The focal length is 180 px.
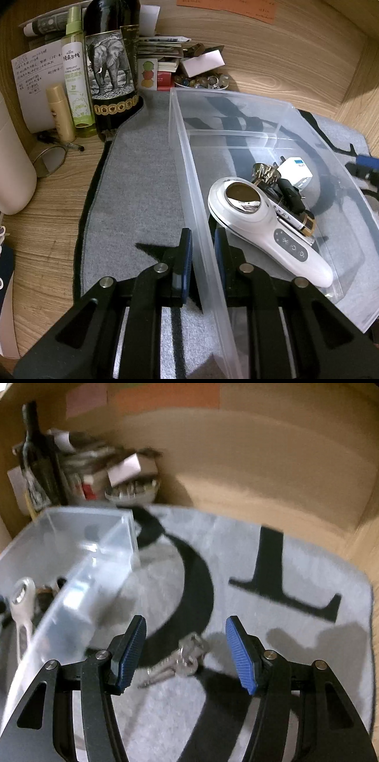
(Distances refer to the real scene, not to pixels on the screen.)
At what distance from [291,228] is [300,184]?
0.061 meters

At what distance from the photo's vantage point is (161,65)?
230mm

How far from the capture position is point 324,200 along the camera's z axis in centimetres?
15.9

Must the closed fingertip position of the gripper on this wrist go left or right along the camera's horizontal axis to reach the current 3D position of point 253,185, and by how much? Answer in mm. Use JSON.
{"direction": "right", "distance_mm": 44}

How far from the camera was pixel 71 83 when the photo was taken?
178 millimetres

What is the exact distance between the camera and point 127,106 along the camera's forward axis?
0.205m

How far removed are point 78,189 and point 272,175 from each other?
22.1cm

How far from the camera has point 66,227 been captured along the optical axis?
0.157m

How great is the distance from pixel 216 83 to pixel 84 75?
8.75 inches

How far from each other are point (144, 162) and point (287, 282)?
0.613ft

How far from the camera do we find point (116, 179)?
0.188 metres

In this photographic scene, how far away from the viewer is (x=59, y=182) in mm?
192

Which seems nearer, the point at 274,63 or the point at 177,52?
the point at 177,52

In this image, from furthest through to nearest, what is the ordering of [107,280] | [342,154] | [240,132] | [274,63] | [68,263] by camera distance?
[274,63] → [342,154] → [240,132] → [68,263] → [107,280]

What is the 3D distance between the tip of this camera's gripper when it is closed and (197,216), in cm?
4.9

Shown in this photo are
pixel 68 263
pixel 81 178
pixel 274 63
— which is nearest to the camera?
pixel 68 263

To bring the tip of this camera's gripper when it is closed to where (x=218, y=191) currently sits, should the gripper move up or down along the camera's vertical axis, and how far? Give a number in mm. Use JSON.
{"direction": "up", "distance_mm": 33}

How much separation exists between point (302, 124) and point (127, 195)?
221 mm

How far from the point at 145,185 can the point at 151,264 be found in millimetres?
83

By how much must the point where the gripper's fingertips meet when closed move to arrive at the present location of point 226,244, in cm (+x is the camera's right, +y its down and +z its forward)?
(0.8, -0.5, -3.7)

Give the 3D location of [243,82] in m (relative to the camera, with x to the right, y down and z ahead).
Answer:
(0.122, -0.254, 0.355)

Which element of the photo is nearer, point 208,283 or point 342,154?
point 208,283

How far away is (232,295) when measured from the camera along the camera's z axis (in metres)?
0.061

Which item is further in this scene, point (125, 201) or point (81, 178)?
point (81, 178)

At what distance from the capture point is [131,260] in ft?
0.451

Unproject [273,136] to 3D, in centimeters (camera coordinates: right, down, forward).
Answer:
(12.2, -7.9, 23.5)

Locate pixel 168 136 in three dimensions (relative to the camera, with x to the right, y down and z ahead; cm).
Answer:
(-2.8, -7.1, 23.0)
